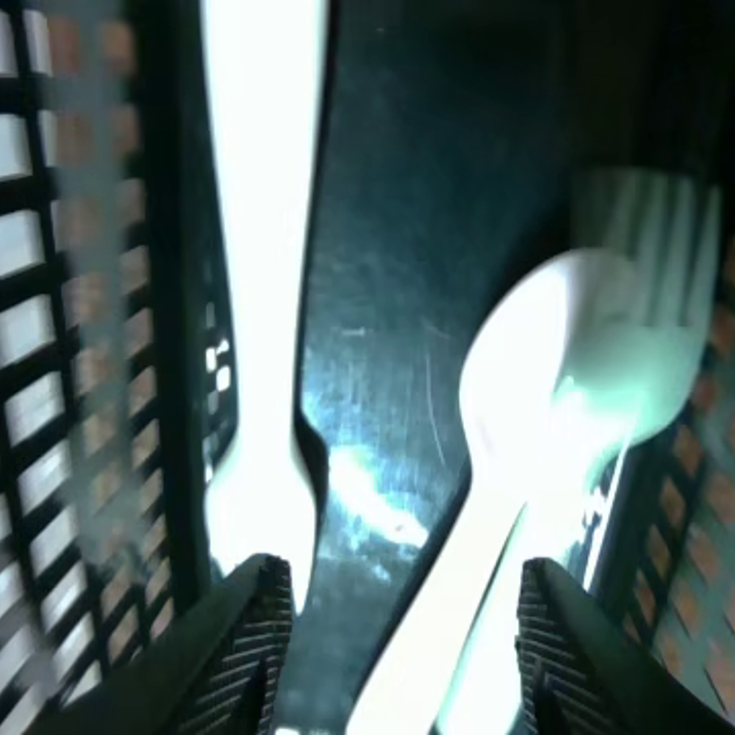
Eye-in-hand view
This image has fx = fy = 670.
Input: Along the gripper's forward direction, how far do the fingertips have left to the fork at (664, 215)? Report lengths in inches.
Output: 1.9 in.
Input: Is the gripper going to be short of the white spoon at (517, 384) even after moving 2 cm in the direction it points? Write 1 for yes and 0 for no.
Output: 1
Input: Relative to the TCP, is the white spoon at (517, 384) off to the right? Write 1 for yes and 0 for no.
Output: 1
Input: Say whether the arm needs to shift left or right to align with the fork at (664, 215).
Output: Right.
